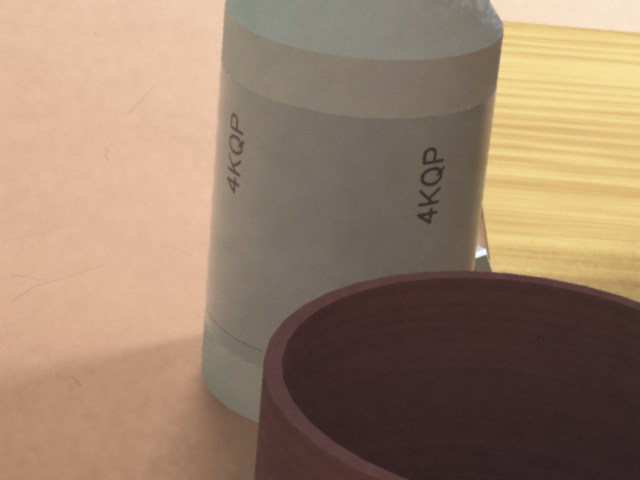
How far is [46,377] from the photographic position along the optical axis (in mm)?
479

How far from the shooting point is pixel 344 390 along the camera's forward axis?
0.361 meters

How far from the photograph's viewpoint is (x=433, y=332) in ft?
1.203

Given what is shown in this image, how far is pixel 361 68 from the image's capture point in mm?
425

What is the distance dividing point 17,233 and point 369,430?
21.1 centimetres

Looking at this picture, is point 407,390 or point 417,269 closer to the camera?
point 407,390

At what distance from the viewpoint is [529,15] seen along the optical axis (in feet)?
2.583

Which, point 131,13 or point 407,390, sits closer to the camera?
point 407,390

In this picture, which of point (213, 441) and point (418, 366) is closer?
point (418, 366)

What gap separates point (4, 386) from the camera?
0.473 metres

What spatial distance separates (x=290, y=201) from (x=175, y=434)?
0.208ft

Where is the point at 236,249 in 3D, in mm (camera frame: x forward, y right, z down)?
(456, -20, 2)

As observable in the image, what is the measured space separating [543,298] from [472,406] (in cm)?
2.7

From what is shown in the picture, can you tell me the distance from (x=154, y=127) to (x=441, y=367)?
28.6cm

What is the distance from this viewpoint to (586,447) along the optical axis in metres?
0.372

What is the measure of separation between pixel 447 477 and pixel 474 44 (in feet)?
0.347

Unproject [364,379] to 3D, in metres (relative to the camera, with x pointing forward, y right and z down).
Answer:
(0.364, 0.008, 0.026)

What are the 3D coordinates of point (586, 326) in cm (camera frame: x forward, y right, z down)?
(36.4, 5.0, 1.6)

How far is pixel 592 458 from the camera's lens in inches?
14.67

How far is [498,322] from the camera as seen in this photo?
0.368 m

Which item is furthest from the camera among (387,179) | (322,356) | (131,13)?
(131,13)

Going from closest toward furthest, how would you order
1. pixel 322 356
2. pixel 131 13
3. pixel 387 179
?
pixel 322 356 → pixel 387 179 → pixel 131 13

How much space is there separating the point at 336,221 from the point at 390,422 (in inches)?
3.12
